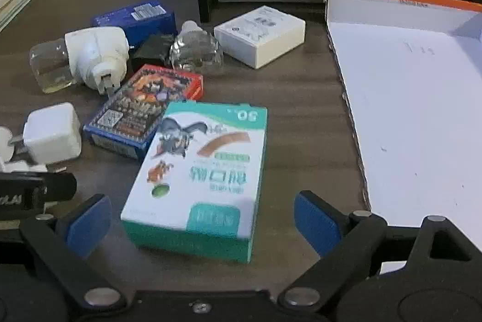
Depth-wise, the blue box near [142, 20] or the teal carton: which comes first?
A) the blue box B) the teal carton
B

Planning a pinch grasp on the teal carton: how wide is it?
A) 0.068 m B) 0.038 m
A

what is distance of the orange-rimmed white box near [458, 113] to the camera
A) 0.036 m B) 0.068 m C) 0.243 m D) 0.129 m
C

